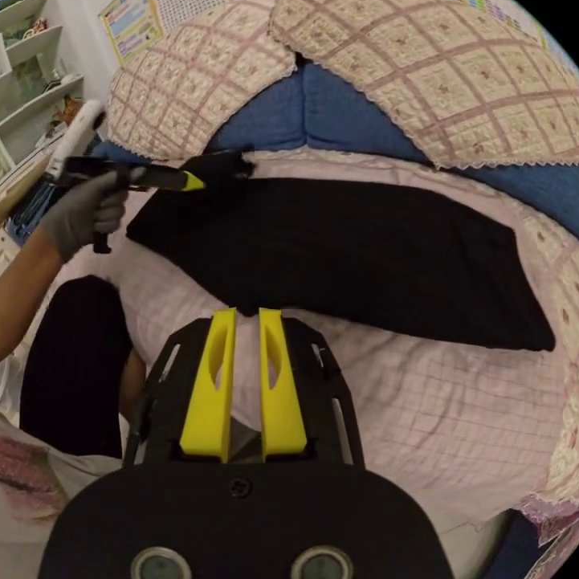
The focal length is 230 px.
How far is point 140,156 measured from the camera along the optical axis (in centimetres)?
116.5

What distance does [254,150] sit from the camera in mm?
1033

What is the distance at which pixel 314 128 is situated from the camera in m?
0.89

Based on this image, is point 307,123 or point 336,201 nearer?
point 336,201

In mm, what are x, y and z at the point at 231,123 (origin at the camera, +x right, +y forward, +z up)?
(-248, 924, 814)

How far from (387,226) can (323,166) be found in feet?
1.43

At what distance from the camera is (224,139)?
1.00 metres

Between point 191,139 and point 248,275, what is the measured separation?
1.01 metres

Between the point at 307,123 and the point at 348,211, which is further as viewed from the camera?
the point at 307,123

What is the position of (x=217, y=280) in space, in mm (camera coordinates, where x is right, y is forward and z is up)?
(-171, 522, 23)

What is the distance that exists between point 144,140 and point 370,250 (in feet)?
4.86

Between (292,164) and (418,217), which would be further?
(292,164)

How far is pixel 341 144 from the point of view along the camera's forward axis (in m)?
0.88

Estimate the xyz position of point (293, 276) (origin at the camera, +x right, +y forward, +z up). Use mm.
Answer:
(9, 493, 28)

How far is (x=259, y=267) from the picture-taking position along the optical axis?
1.707ft

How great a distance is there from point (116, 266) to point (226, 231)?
1.423 feet

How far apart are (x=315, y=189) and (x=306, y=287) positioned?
0.36m

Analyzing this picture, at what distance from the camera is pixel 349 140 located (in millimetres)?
841

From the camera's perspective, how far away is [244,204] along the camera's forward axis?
2.189 feet

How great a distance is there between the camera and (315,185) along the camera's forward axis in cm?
67.1

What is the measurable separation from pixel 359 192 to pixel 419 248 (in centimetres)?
24.5
